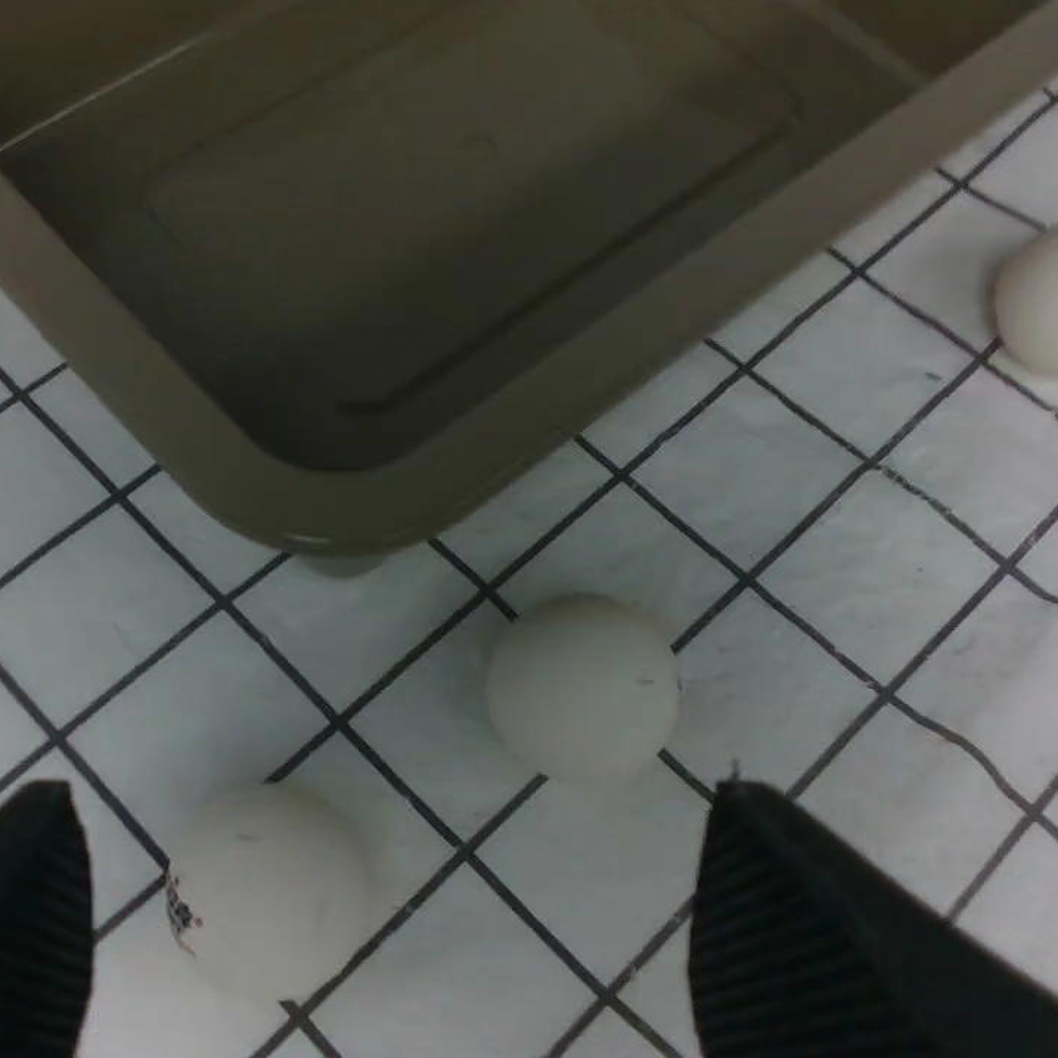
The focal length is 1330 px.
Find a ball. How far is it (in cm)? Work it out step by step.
Position in the image: (585, 672)
Endpoints: (489, 672), (677, 704)
Size in pixels = √((677 − 489)² + (704 − 672)²) = 191 px
Physical size ≈ 4.0 cm
Depth = focal length × physical size ÷ size in pixels = 1330 × 4.0 ÷ 191 = 27.9 cm
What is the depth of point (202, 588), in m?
0.312
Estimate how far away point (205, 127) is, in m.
0.391
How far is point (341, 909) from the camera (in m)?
0.270
